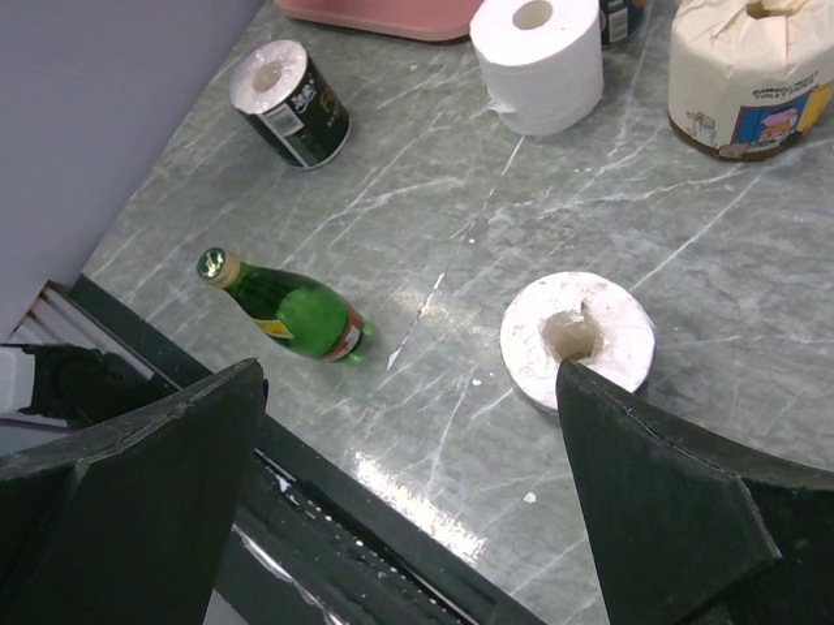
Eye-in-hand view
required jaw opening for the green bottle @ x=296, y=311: 55 mm
